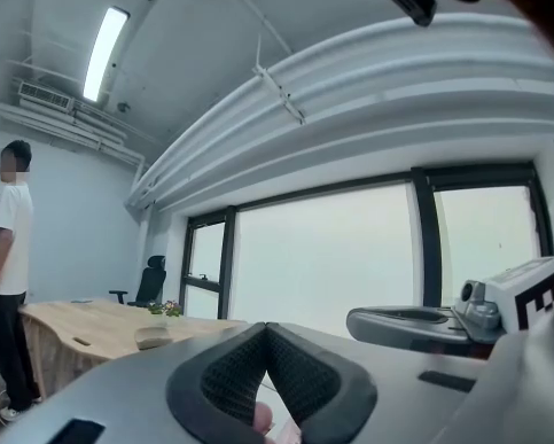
Report the depth value at point (294, 124). -> 1.04 meters
distance camera point (325, 200) -> 1.37 meters
Is point (194, 148) nearer than 0.69 meters to the camera or not? -> nope
Range to point (213, 178)? -> 1.70 meters
Range to point (249, 154)? -> 1.38 meters
